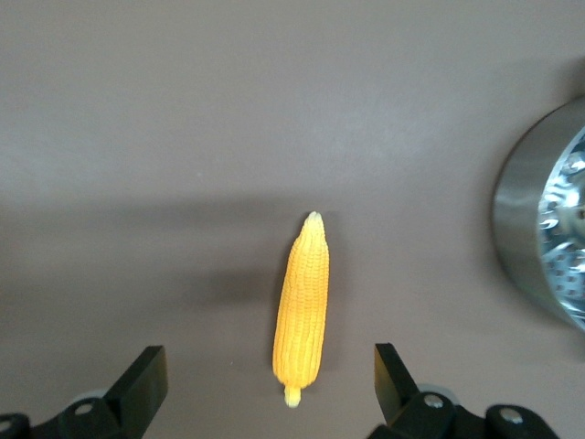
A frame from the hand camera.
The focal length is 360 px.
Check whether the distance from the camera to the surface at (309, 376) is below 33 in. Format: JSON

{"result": true}

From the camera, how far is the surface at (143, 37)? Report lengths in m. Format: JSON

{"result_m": 0.343}

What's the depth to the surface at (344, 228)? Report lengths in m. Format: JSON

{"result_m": 0.365}

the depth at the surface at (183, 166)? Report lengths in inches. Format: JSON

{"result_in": 14.2}

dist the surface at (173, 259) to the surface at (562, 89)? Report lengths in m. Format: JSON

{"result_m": 0.423}

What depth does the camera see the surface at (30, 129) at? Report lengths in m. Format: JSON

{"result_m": 0.361}

